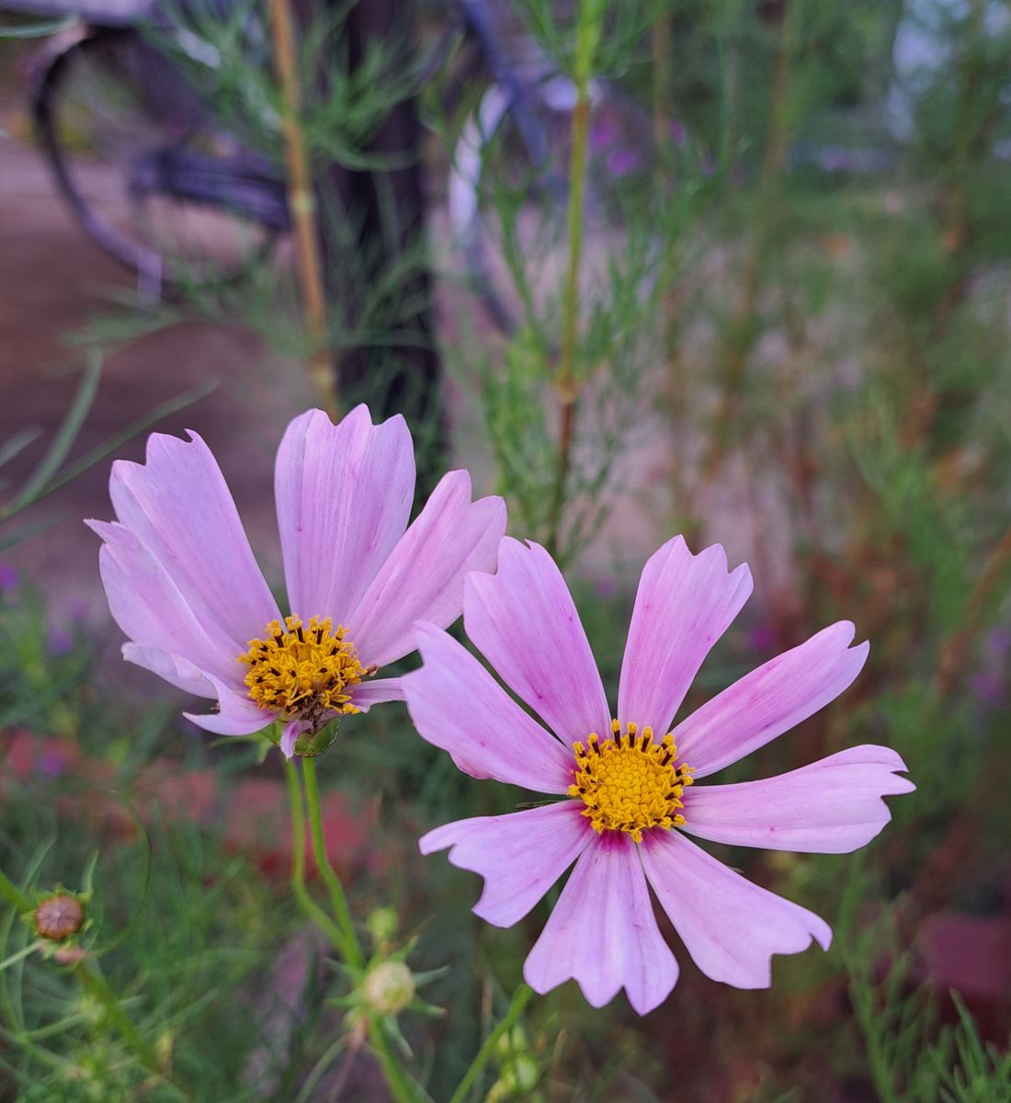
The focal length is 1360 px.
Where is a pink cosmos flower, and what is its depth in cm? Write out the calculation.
Position in the image: (639, 774)
Endpoints: (467, 607), (823, 947)
Size in pixels = sqrt((823 - 467)**2 + (947 - 607)**2) = 492 px
Actual size ~ 6.3 cm
Depth = focal length * actual size / size in pixels = 1360 * 6.3 / 492 = 17.4 cm
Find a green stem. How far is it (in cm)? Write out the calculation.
Position in the image: (326, 866)
Endpoints: (302, 760), (355, 967)
Size in pixels = sqrt((355 - 302)**2 + (967 - 760)**2) = 214 px
Actual size ~ 2.6 cm
Depth = focal length * actual size / size in pixels = 1360 * 2.6 / 214 = 16.5 cm
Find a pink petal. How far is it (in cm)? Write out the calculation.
Position in the image: (804, 805)
Endpoints: (685, 825), (914, 785)
Size in pixels = sqrt((914 - 685)**2 + (825 - 785)**2) = 232 px
Actual size ~ 2.9 cm
Depth = focal length * actual size / size in pixels = 1360 * 2.9 / 232 = 17.0 cm
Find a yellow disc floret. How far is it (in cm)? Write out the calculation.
Position in the image: (303, 669)
Endpoints: (238, 658), (360, 679)
Size in pixels = sqrt((360 - 238)**2 + (679 - 658)**2) = 124 px
Actual size ~ 1.7 cm
Depth = focal length * actual size / size in pixels = 1360 * 1.7 / 124 = 18.6 cm
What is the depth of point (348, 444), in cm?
18.5
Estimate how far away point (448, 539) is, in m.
0.177
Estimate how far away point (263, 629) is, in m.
0.201
